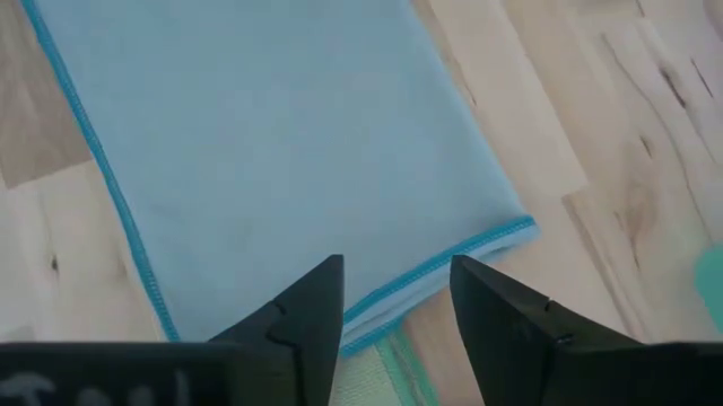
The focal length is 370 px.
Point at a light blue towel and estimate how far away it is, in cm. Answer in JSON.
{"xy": [287, 142], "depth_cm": 20.9}
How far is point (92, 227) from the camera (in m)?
0.20
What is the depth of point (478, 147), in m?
0.21
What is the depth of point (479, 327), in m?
0.09
